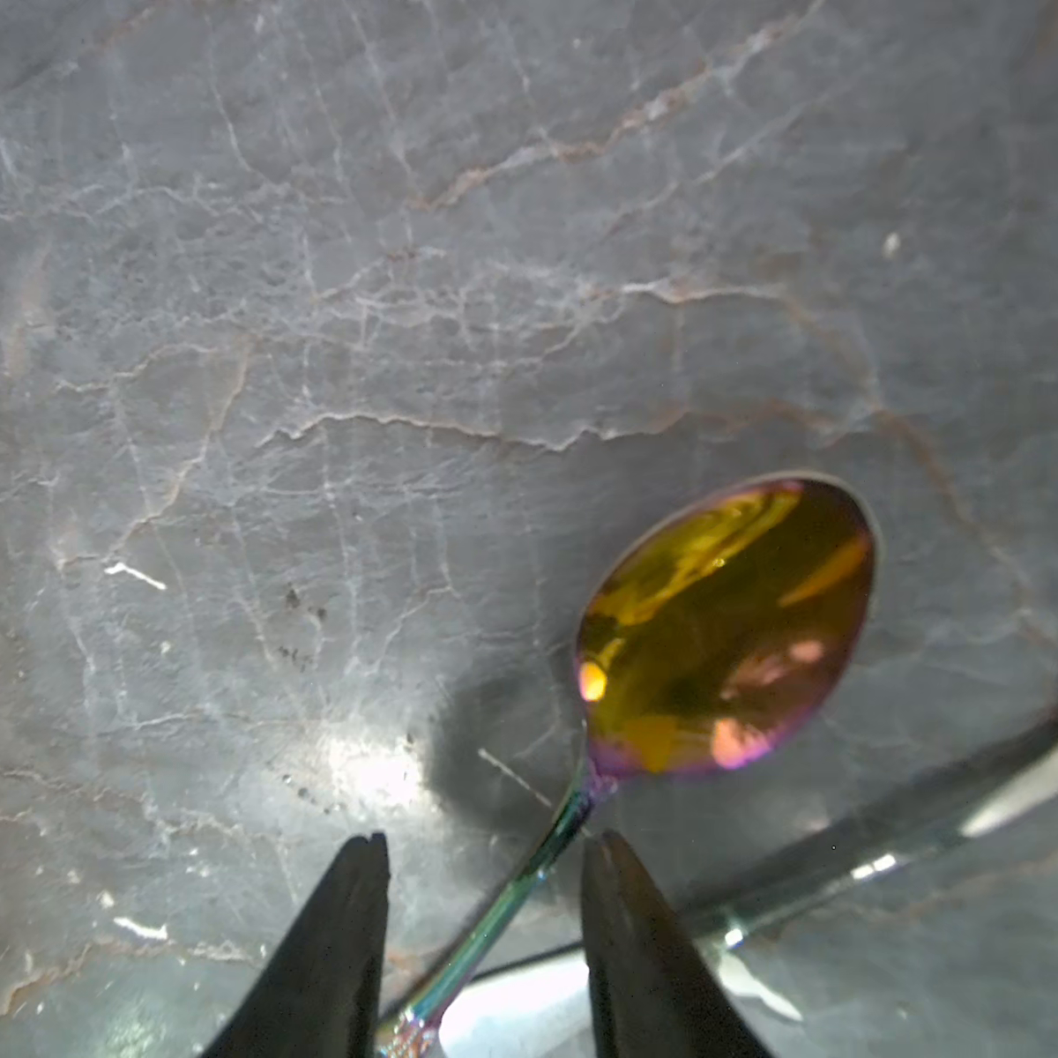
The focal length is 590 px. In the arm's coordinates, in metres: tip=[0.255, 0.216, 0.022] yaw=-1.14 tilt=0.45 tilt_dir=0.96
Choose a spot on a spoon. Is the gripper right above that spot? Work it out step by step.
Spoon: at (704, 670)
Where the gripper would land: (505, 816)
Gap right in the picture: about 0.032 m
Gap up in the picture: about 0.031 m
Picture right, in the arm's axes = (cos(yaw), sin(yaw)) = (cos(-1.14), sin(-1.14)) = (0.418, -0.909)
Picture up, in the arm's axes = (-sin(yaw), cos(yaw)) = (0.909, 0.418)
Move = gap right * picture right + gap up * picture up = 0.032 * (0.418, -0.909) + 0.031 * (0.909, 0.418) = (0.042, -0.016) m
Target = tip + move = (0.255, 0.216) + (0.042, -0.016) = (0.297, 0.200) m
Distance to move = sqrt(0.042^2 + (-0.016)^2) = 0.045 m
Lined up (within 0.02 m)? 0.045 >= 0.02, so no
